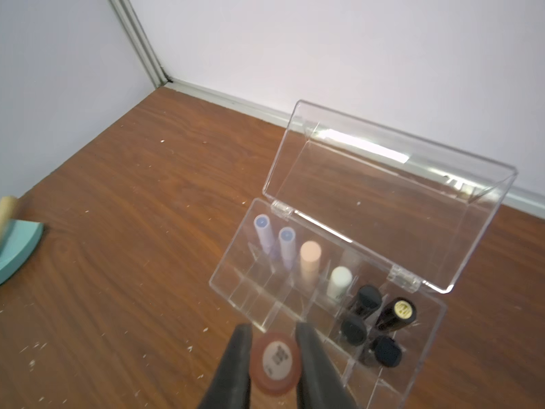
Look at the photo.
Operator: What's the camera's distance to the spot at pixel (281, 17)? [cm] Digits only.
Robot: 33.3
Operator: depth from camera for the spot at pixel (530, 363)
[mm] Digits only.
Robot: 234
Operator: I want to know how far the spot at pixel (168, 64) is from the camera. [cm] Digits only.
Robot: 55.6
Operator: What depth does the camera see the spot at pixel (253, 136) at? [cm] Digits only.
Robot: 46.2
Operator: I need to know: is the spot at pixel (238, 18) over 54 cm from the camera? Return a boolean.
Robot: False
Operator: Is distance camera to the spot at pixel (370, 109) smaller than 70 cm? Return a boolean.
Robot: True
